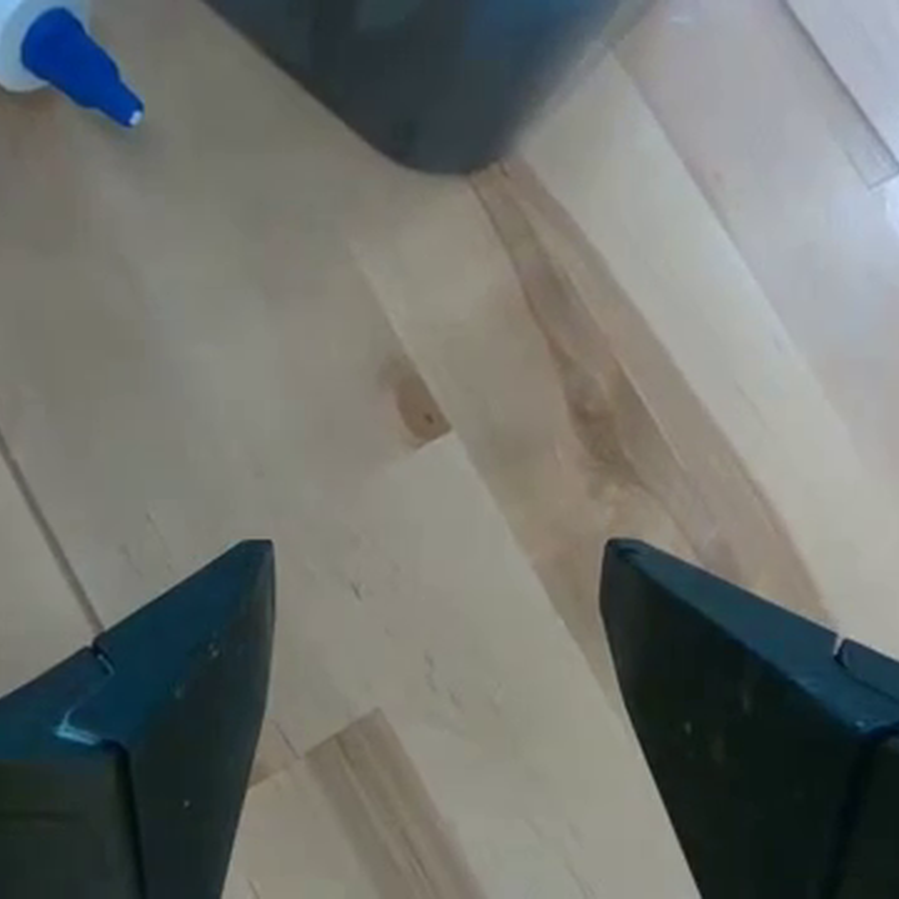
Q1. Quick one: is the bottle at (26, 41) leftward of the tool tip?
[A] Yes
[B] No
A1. A

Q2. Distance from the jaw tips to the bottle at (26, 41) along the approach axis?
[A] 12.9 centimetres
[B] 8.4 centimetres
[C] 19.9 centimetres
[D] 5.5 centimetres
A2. B

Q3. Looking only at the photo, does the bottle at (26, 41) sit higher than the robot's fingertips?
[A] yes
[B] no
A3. A

